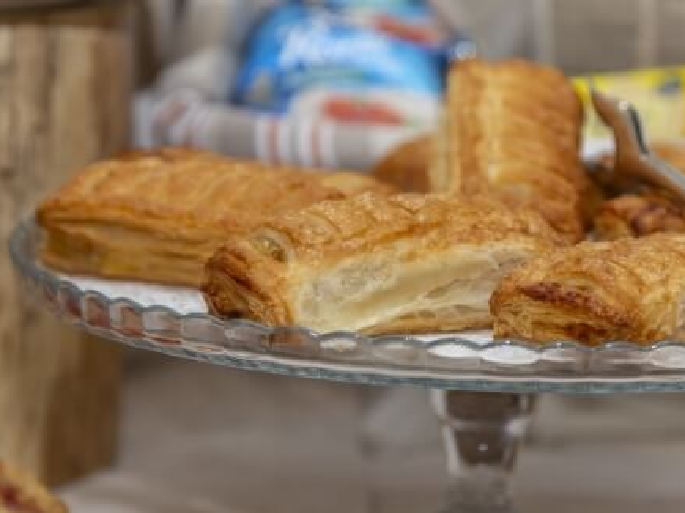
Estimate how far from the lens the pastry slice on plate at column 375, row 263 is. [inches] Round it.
29 in
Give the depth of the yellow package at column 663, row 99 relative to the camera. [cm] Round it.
107 cm
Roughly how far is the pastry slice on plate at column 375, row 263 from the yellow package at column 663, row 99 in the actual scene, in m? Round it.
0.36 m
